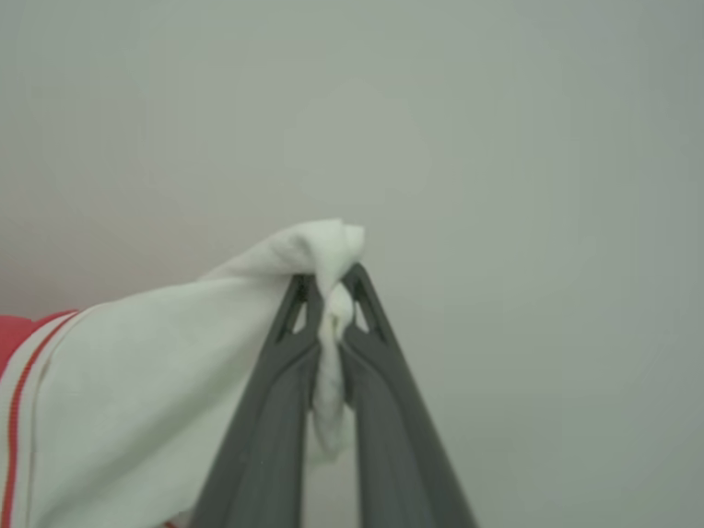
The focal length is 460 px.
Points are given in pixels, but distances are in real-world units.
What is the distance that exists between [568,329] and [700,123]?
0.435ft

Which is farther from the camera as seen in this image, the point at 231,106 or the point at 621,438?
the point at 621,438

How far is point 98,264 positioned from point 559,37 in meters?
0.302

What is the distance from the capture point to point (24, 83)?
0.249 meters

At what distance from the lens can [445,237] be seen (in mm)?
262

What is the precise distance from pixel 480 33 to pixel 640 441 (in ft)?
0.880

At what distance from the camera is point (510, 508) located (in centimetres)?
31.7

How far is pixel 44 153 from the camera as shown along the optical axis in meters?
0.260

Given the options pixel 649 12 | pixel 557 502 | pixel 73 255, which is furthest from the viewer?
pixel 557 502

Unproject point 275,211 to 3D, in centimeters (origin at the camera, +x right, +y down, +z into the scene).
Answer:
(-4.5, -3.1, 26.3)

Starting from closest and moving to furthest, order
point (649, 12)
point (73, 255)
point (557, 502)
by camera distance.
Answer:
point (649, 12) < point (73, 255) < point (557, 502)

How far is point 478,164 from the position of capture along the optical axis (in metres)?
0.251

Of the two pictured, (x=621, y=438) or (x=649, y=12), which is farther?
(x=621, y=438)

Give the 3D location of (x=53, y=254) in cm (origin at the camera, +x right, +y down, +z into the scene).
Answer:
(-19.3, -0.6, 27.8)

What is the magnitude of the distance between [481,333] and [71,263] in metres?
0.263

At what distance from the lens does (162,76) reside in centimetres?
24.4

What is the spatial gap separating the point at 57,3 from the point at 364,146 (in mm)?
191

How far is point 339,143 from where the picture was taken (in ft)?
0.821

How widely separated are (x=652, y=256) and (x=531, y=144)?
0.095 metres

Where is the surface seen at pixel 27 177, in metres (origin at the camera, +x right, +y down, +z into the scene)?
(-0.203, -0.054, 0.265)

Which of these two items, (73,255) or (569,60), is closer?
(569,60)

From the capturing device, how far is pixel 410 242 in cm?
26.4

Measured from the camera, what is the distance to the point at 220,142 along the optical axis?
0.830ft
